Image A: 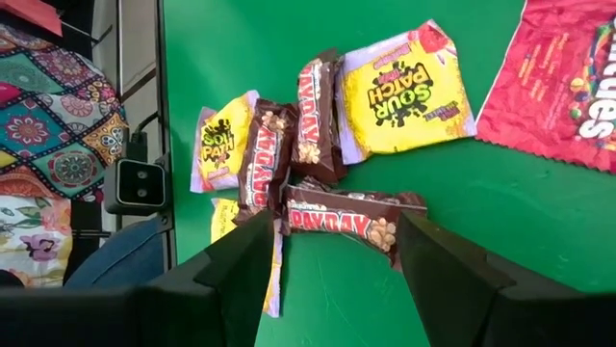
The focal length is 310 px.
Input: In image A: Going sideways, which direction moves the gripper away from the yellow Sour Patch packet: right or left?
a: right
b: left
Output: b
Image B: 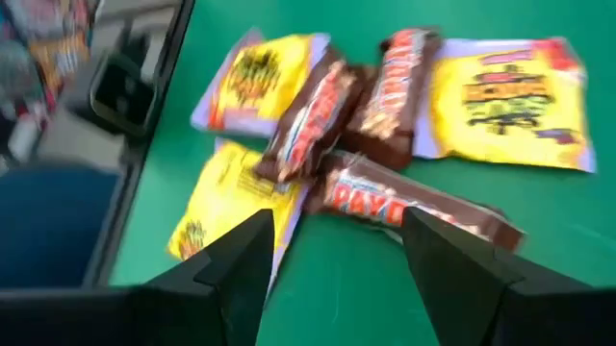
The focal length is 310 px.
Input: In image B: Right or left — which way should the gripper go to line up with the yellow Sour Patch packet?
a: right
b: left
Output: a
